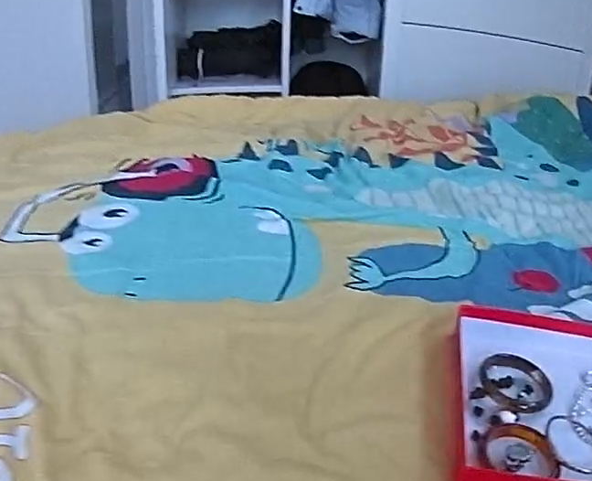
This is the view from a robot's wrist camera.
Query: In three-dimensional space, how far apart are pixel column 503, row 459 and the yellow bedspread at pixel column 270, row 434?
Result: 20 centimetres.
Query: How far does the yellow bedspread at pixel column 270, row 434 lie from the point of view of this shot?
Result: 44 centimetres.
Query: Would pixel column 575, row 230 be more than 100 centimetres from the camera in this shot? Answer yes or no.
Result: No.
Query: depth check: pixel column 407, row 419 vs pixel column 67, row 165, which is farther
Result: Pixel column 67, row 165.
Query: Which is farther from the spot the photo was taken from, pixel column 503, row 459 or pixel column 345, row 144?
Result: Pixel column 345, row 144.
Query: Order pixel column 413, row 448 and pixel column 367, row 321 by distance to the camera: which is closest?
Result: Pixel column 413, row 448.
